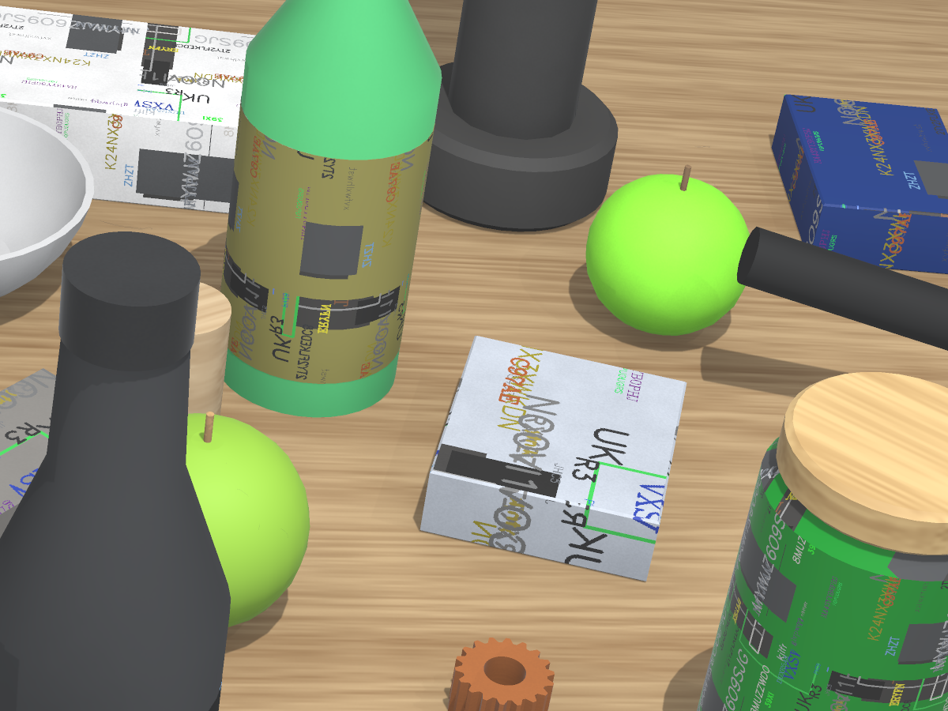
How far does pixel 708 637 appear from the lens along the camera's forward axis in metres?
0.84

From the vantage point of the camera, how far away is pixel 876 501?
0.68 meters

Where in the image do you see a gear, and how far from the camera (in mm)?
[500, 679], 795 mm

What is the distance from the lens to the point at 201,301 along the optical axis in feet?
2.83

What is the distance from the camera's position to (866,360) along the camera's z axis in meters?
0.99

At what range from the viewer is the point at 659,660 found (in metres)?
0.83

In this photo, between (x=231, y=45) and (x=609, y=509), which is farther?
(x=231, y=45)

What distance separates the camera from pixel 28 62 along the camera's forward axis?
1.01m

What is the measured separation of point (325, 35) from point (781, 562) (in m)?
0.25

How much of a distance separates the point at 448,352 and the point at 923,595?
0.990 ft

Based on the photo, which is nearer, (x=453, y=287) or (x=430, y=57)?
(x=430, y=57)

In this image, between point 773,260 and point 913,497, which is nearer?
point 913,497

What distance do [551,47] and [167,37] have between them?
162mm

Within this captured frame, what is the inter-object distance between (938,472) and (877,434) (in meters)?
0.02

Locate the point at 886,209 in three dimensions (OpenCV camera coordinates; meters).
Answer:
(0.170, -0.060, 1.038)

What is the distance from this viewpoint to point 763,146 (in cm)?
112.8

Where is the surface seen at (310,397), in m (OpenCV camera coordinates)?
(-0.059, 0.015, 0.904)

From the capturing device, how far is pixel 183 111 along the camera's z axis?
0.99 m
